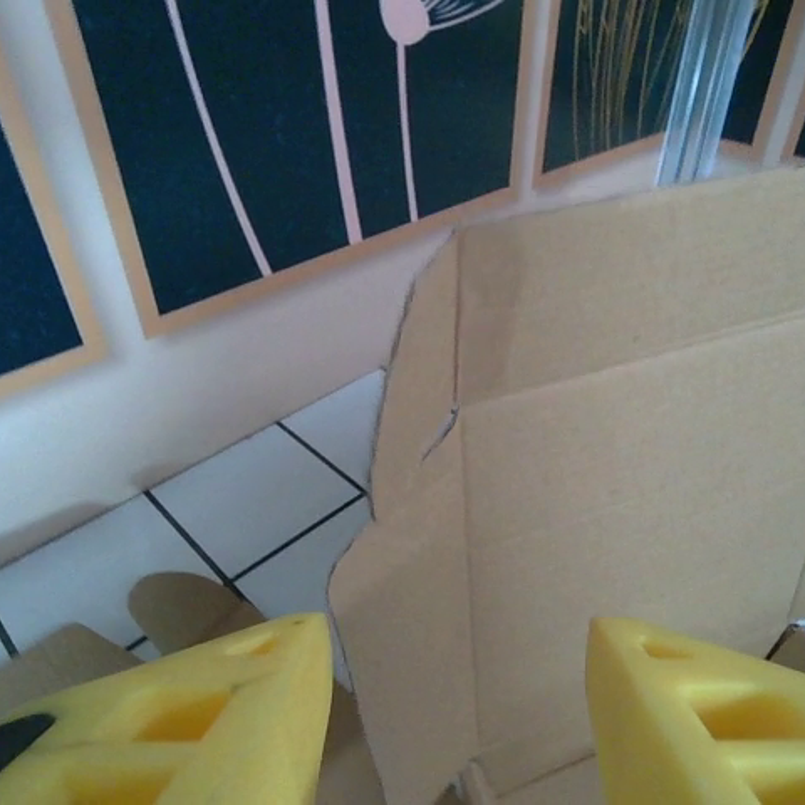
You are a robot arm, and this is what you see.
How far does the hand have to reach forward to get level with the box @ <669, 453>? Roughly is fine.
approximately 10 centimeters
What direction, left or right, puts the gripper in line with the box @ <669, 453>?
right
